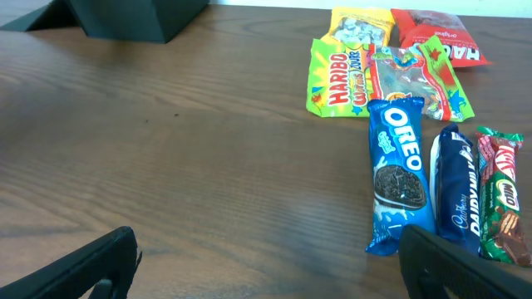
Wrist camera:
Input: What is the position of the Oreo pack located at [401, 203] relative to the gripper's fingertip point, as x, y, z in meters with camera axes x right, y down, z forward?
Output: (0.102, 0.005, 0.102)
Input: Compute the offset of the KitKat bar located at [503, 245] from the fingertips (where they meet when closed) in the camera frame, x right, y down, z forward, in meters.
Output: (0.179, 0.038, 0.104)
